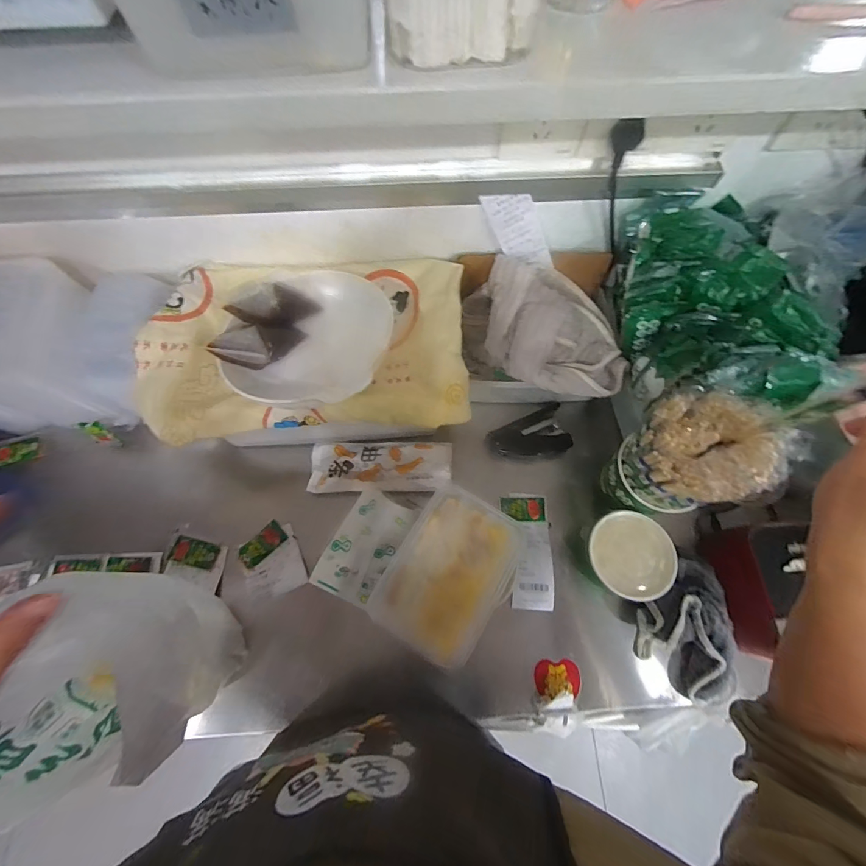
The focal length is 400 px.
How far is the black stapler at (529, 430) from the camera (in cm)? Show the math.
Edge pixels: (490, 451), (560, 426)
True size ≈ 11.6 cm
Size in the image = √((560 - 490)² + (451 - 426)²) = 74 px
Depth = focal length · true size / size in the image = 400 · 11.6 / 74 = 62.7 cm
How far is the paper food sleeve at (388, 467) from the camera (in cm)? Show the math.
Edge pixels: (311, 468), (451, 466)
True size ≈ 20.9 cm
Size in the image = √((451 - 311)² + (468 - 466)²) = 140 px
Depth = focal length · true size / size in the image = 400 · 20.9 / 140 = 59.7 cm
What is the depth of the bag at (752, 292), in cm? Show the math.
Edge pixels: (613, 298), (865, 299)
True size ≈ 32.0 cm
Size in the image = √((865 - 613)² + (299 - 298)²) = 252 px
Depth = focal length · true size / size in the image = 400 · 32.0 / 252 = 50.8 cm
